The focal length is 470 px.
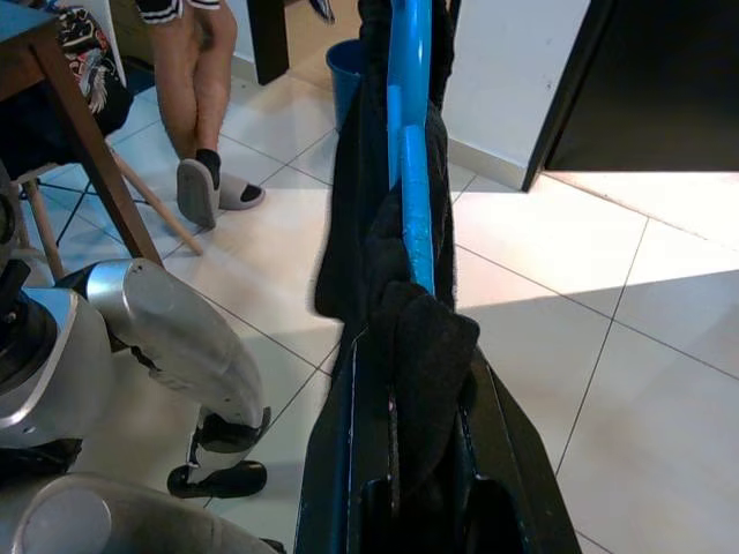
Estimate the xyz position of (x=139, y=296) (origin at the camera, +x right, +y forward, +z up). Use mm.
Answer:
(-206, 417, -26)

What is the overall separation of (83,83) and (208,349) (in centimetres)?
75.3

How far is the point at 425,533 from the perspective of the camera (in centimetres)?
6.9

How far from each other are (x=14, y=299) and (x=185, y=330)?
0.170 meters

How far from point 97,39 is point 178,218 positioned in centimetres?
47.5

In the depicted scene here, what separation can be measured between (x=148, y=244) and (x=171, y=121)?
0.351 metres

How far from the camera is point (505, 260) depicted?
47.42 inches

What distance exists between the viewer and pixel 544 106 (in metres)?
1.235

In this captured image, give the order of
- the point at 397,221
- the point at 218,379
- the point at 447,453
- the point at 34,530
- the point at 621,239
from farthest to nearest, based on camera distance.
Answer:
1. the point at 621,239
2. the point at 218,379
3. the point at 34,530
4. the point at 397,221
5. the point at 447,453

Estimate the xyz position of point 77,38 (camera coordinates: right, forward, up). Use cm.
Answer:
(-58.5, 93.8, 45.7)

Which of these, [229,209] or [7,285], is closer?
[7,285]

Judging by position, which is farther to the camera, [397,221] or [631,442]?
[631,442]

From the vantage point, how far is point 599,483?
0.865m

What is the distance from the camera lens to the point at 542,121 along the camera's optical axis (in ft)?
4.110

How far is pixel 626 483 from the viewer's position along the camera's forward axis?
0.866m

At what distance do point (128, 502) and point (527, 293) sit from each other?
983 mm

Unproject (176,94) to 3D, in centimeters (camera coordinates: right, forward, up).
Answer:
(-47.6, 114.7, 42.5)

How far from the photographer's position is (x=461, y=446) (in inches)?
2.63

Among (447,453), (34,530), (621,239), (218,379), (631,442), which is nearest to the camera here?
(447,453)

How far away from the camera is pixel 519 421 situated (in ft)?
0.231

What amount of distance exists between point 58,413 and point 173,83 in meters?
1.019

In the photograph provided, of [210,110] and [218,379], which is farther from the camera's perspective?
[210,110]

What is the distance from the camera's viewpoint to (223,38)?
1.151m
